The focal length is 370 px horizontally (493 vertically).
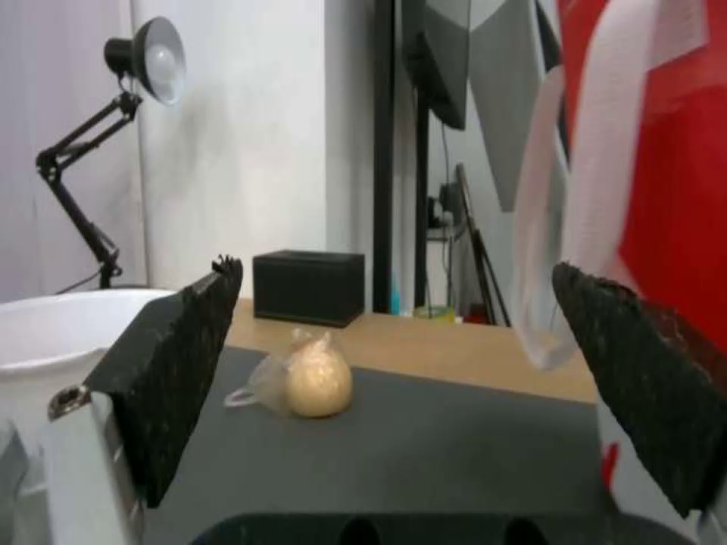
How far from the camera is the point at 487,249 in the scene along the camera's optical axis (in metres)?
2.764

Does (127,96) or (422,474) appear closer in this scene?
(422,474)

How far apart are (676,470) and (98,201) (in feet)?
4.037

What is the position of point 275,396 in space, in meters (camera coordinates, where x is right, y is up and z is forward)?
(-0.102, -0.106, 0.417)

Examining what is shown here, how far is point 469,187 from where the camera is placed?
2.767 meters

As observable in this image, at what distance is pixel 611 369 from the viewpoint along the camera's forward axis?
3.91 inches

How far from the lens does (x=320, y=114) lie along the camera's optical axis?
2.659 feet

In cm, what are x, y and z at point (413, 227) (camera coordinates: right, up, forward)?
(18.4, 12.7, 141.9)

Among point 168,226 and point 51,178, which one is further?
point 168,226

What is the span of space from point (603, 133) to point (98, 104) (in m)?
1.219

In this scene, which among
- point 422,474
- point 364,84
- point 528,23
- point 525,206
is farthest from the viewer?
point 528,23

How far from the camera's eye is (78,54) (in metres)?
0.999

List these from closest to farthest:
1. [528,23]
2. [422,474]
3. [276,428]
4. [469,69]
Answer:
[422,474]
[276,428]
[528,23]
[469,69]

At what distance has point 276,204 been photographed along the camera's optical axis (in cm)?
86.9

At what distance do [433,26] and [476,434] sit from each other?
0.618 metres

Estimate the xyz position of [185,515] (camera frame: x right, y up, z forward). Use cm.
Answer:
(-13.9, -14.2, 28.4)

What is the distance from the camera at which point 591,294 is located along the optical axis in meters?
0.106

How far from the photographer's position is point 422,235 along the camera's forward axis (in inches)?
56.53

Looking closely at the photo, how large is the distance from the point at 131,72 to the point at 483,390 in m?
0.818

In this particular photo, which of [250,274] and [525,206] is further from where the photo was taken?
[250,274]

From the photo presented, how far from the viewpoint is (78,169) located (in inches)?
39.68

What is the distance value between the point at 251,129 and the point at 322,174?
0.666 feet

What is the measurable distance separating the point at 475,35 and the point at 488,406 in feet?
5.201
